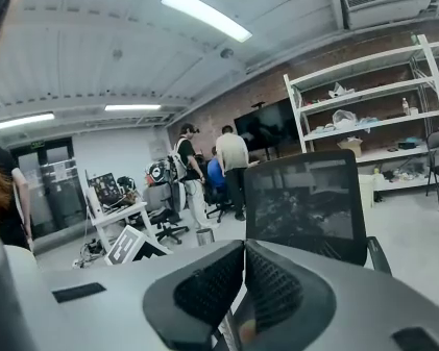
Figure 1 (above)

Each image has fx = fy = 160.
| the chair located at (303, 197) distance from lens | 23.1 inches. |
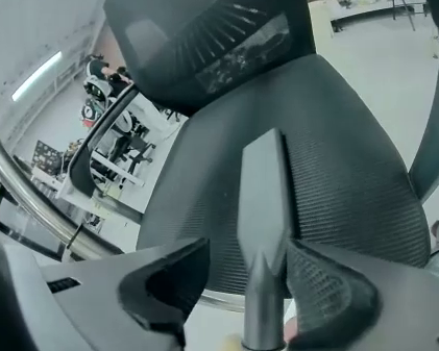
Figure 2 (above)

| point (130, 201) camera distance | 80.8 inches. |
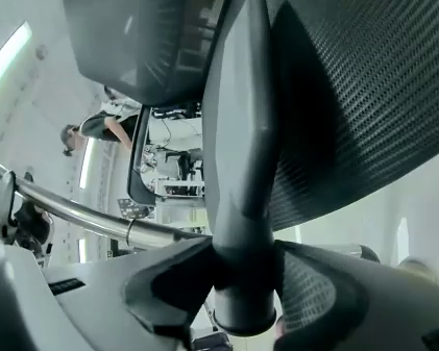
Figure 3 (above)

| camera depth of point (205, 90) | 18.4 inches. |
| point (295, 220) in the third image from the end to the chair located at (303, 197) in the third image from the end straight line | 4.1 inches. |
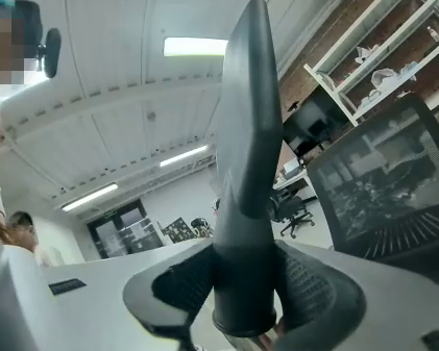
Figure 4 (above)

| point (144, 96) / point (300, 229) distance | 129.6 inches. |
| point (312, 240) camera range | 78.8 inches. |
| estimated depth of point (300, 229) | 98.9 inches. |
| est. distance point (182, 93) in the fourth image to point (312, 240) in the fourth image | 126.5 inches. |
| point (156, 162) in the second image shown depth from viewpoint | 82.5 inches. |
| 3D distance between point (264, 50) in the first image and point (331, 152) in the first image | 128.2 inches. |
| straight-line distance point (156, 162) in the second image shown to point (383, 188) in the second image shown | 88.1 inches. |
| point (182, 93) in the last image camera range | 102.6 inches. |
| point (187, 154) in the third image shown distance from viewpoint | 95.1 inches. |
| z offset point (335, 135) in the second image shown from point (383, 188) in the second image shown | 2.3 inches. |
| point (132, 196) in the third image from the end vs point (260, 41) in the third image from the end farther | Point (132, 196) in the third image from the end. |
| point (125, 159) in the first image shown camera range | 198.2 inches. |
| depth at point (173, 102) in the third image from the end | 18.6 inches. |
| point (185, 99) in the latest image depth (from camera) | 109.6 inches. |
